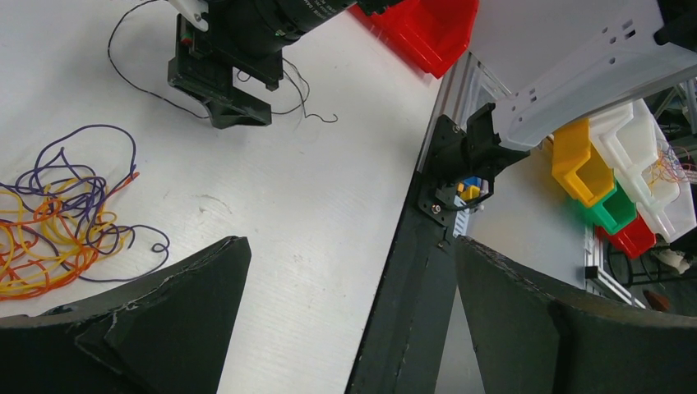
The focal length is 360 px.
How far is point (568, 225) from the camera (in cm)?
79.4
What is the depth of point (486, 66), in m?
0.760
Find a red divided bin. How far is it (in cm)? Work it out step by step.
Position in the image: (632, 241)
Edge pixels: (613, 245), (643, 222)
Size in pixels = √((643 − 613)² + (245 − 222)²) = 38 px
Actual size ≈ 8.8 cm
Distance from the camera = focal length × actual size ÷ size in pixels = 360 × 8.8 ÷ 38 = 83.4 cm
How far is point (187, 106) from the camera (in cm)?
38.1
